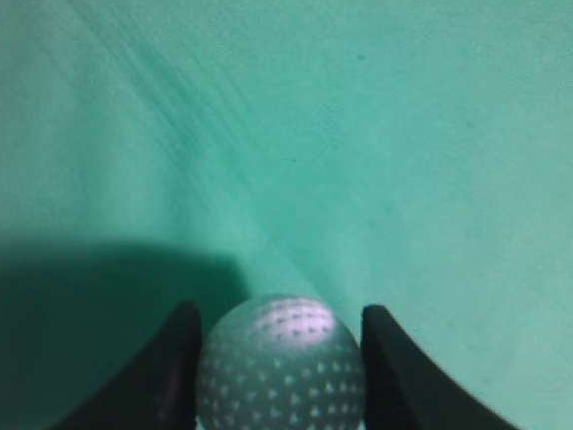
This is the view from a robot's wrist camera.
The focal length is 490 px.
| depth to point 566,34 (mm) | 199 |
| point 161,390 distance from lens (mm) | 80 |
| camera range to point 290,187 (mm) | 188 |
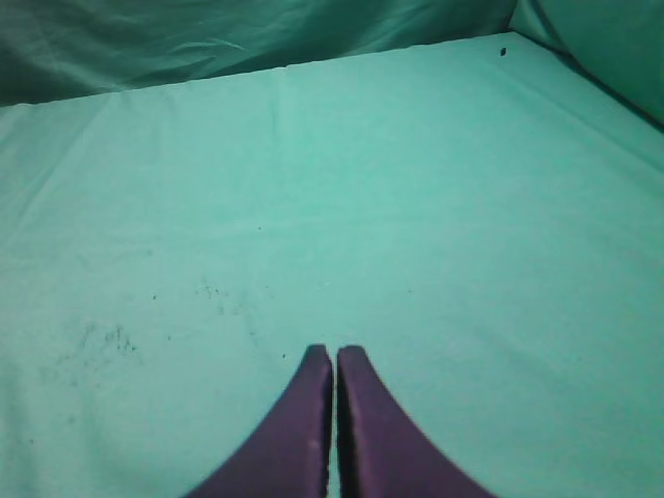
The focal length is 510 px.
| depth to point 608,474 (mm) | 221 |
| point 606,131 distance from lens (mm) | 435 |
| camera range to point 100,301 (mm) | 356 |
